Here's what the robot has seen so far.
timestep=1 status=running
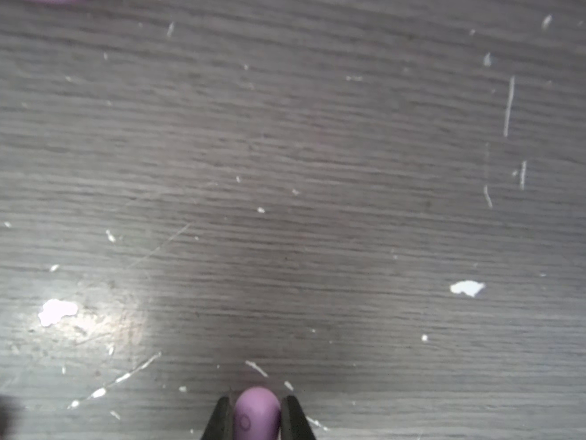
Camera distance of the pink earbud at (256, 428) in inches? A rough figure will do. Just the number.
3

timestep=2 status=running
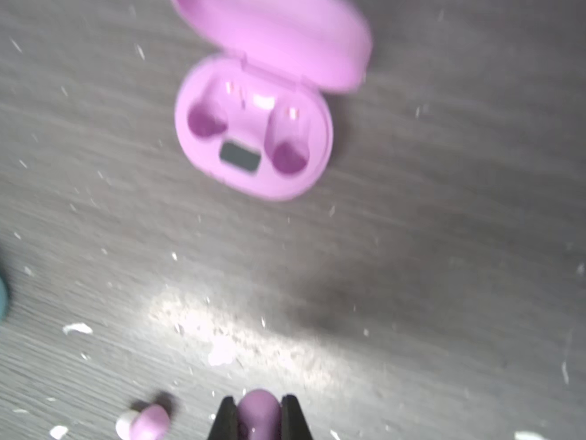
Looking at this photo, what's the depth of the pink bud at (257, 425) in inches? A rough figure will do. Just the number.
3

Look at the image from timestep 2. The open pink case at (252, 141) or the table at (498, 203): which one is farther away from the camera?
table

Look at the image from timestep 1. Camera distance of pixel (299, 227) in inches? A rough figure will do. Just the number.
4

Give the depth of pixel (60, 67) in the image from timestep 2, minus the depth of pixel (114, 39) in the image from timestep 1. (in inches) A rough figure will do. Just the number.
2

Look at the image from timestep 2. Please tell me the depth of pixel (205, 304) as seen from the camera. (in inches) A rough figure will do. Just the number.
5

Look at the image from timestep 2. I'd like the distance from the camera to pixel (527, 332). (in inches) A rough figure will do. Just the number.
5

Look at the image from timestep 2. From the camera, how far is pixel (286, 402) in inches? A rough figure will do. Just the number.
3

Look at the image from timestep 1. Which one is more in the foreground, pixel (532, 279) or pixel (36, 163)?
pixel (36, 163)

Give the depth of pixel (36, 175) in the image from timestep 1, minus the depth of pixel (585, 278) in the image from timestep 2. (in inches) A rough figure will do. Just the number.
-2

